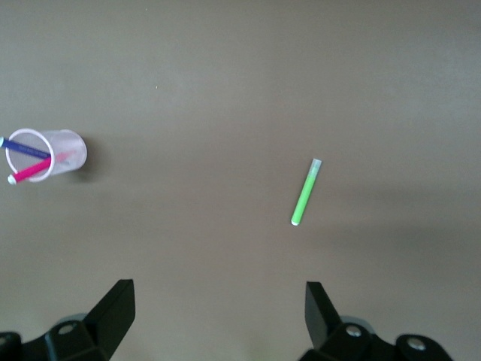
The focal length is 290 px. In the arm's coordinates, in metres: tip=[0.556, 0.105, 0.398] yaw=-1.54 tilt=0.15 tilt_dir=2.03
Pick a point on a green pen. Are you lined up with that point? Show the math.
Green pen: at (296, 218)
Spot straight below the gripper: (262, 176)
Gap right in the image ~ 0.066 m
Gap up in the image ~ -0.082 m
Image right, in the arm's axes = (cos(yaw), sin(yaw)) = (cos(-1.54), sin(-1.54)) = (0.031, -1.000)
Image up, in the arm's axes = (-sin(yaw), cos(yaw)) = (1.000, 0.031)
Move = gap right * image right + gap up * image up = 0.066 * (0.031, -1.000) + (-0.082) * (1.000, 0.031) = (-0.080, -0.069) m
New position = tip + move = (0.556, 0.105) + (-0.080, -0.069) = (0.476, 0.036) m
Distance to move = sqrt((-0.080)**2 + (-0.069)**2) = 0.106 m
Lined up (within 0.02 m)? 0.106 >= 0.02, so no
